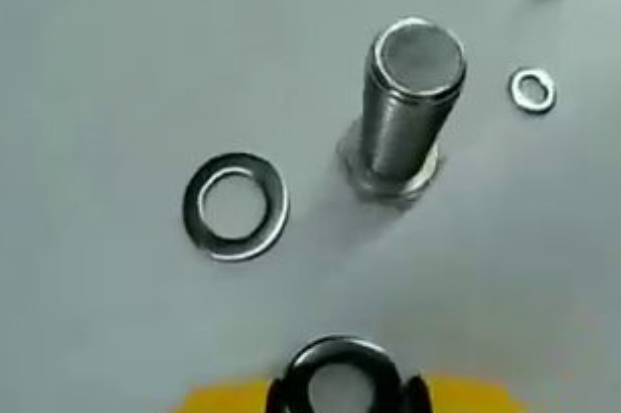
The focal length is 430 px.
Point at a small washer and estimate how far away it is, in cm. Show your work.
Location: (230, 250)
Edge pixels: (235, 154), (235, 260)
Size in the image = 260 - 154 = 106 px
Actual size ~ 3.6 cm
Distance = focal length * actual size / size in the image = 430 * 3.6 / 106 = 14.6 cm
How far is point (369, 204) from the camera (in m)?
0.14
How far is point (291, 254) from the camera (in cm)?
13.4
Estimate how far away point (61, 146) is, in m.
0.14
